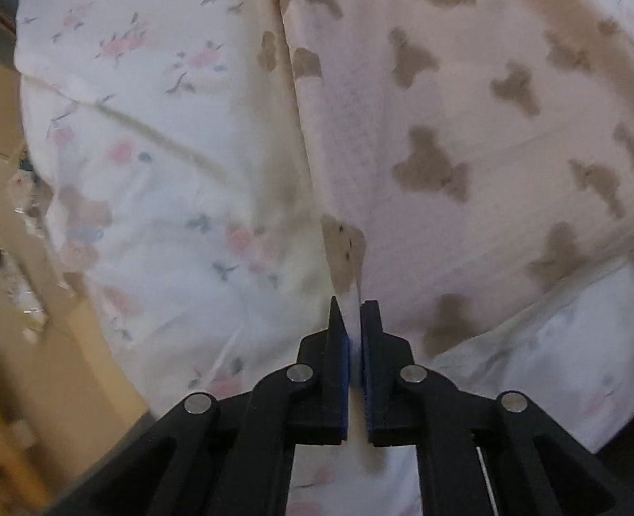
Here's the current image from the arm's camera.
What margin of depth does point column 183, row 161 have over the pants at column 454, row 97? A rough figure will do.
3 centimeters
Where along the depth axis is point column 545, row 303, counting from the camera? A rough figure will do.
13 centimeters
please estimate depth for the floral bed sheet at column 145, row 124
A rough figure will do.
18 centimeters
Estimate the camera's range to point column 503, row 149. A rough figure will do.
14 centimeters
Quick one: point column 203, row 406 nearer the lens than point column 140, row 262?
yes
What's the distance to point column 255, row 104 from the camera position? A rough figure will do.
17 centimeters
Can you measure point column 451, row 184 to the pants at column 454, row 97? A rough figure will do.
5 centimeters
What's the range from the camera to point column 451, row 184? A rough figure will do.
14 centimeters
